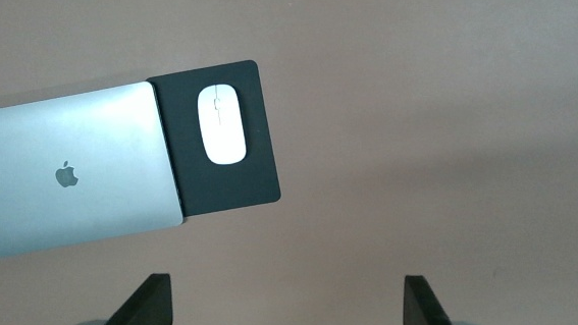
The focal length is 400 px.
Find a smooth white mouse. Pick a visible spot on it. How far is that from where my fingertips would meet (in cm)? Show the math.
Where the fingertips would meet: pixel (287, 295), depth ≈ 16.4 cm
Smooth white mouse: pixel (219, 111), depth ≈ 55.8 cm
Ahead = object depth − fingertip depth = 55.8 − 16.4 = 39.4 cm
Right of the fingertips ≈ -12.0 cm
Down from the fingertips ≈ -11.1 cm
Total distance = √(ahead² + right² + down²) = √(39.4² + (-12.0)² + (-11.1)²) = 42.7 cm
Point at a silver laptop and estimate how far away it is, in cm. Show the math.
Location: (76, 166)
Edges: (58, 97), (84, 241)
Size in the image = √((84 − 58)² + (241 − 97)²) = 146 px
Physical size ≈ 21.1 cm
Distance = focal length × physical size / size in the image = 400 × 21.1 / 146 = 57.8 cm
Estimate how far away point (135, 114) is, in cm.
55.2
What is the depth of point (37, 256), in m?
0.589
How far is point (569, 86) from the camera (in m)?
0.571
